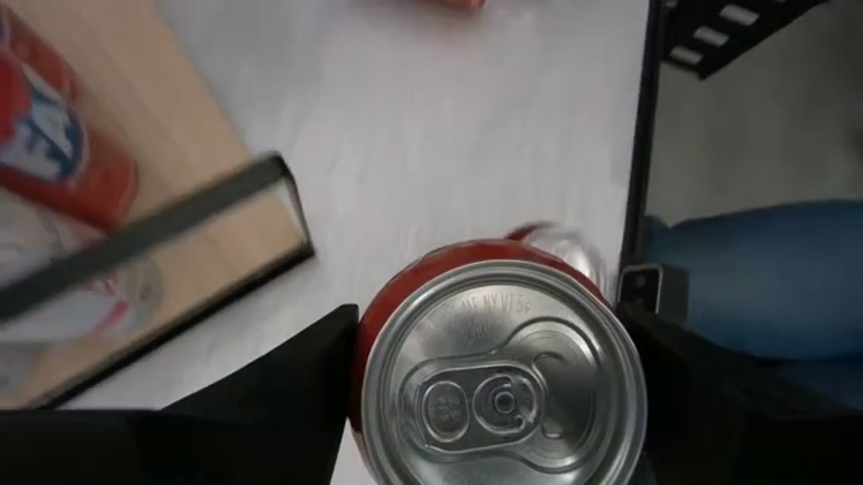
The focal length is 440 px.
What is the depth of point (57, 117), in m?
0.174
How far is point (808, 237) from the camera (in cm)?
50.4
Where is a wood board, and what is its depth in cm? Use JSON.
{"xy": [144, 101], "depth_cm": 26.7}
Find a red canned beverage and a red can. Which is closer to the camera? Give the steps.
Red canned beverage: pixel (499, 398), depth ≈ 7.9 cm
Red can: pixel (28, 45), depth ≈ 20.8 cm
Comparison: 7.9 < 20.8
Closer: red canned beverage
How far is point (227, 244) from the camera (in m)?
0.261
